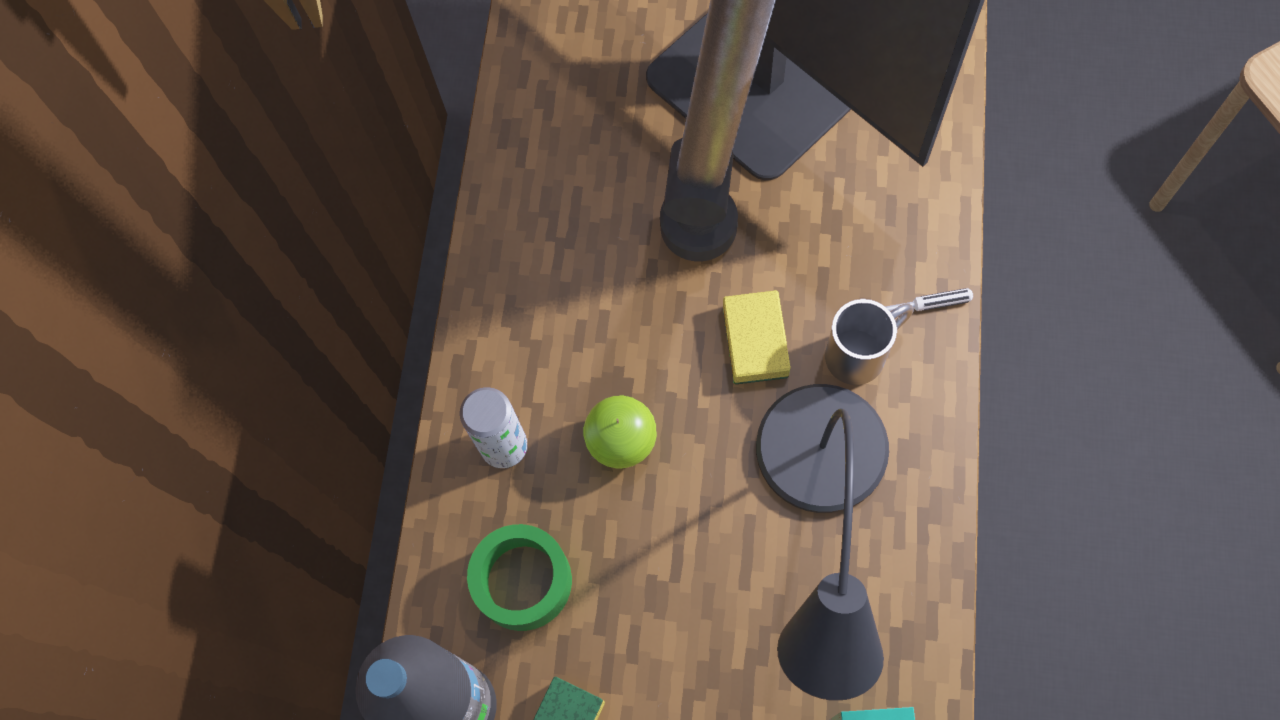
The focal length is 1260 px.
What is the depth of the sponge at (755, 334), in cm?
146.3
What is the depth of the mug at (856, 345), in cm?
139.3
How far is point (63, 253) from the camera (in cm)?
116.0
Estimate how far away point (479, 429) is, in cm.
127.5
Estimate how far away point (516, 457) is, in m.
1.38
